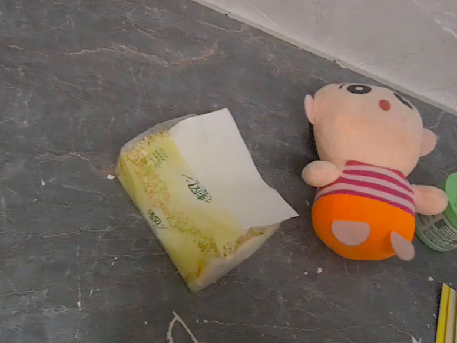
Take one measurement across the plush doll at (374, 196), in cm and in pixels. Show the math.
Real size ~ 15.7 cm
Opposite edges: (374, 86), (374, 259)
Size in the image = 259 - 86 = 173 px
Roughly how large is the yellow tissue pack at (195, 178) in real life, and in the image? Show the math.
Real size ~ 13.0 cm
Opposite edges: (159, 124), (247, 257)
Size in the image = sqrt((247 - 159)**2 + (257 - 124)**2) = 159 px
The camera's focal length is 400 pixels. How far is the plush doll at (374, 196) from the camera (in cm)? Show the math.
Distance from the camera = focal length * real size / size in the image = 400 * 15.7 / 173 = 36.3 cm
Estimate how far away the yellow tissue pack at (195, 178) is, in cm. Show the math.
Distance from the camera = focal length * real size / size in the image = 400 * 13.0 / 159 = 32.7 cm
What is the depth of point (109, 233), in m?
0.34
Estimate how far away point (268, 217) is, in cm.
32.9
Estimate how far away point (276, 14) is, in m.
0.52
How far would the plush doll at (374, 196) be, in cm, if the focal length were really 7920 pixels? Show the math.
Distance from the camera = focal length * real size / size in the image = 7920 * 15.7 / 173 = 718.8 cm
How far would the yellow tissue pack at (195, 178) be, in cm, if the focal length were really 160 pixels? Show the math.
Distance from the camera = focal length * real size / size in the image = 160 * 13.0 / 159 = 13.1 cm
